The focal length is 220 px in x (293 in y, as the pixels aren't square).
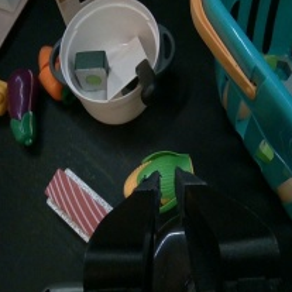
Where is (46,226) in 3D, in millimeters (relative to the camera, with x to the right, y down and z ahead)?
(-117, 71, 263)

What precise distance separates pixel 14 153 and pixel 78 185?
0.115 metres

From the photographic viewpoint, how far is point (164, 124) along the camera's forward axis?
0.940 feet

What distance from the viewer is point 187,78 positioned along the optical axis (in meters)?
0.304

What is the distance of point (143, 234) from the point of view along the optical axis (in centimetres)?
7.8

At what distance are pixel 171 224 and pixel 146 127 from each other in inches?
4.08

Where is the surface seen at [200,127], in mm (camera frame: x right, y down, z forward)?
(70, -17, 280)

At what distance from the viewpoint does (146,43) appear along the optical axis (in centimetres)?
29.3

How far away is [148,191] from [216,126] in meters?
0.193

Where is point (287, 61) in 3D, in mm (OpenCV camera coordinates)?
(185, -83, 280)

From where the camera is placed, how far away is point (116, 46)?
313 millimetres

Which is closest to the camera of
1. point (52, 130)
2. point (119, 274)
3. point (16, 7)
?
point (119, 274)

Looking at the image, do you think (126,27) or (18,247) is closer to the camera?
(18,247)

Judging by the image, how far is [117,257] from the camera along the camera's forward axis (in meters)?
0.071

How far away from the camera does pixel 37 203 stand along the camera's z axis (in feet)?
0.894

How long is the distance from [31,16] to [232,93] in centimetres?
32.8

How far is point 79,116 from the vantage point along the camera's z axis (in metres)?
0.303

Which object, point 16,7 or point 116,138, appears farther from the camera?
point 16,7

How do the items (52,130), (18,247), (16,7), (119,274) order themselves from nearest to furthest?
1. (119,274)
2. (18,247)
3. (52,130)
4. (16,7)

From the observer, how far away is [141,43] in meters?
0.300

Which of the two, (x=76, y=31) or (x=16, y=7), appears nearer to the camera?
(x=76, y=31)

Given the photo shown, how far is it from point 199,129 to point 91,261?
9.04 inches

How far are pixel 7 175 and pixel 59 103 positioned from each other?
0.311 feet
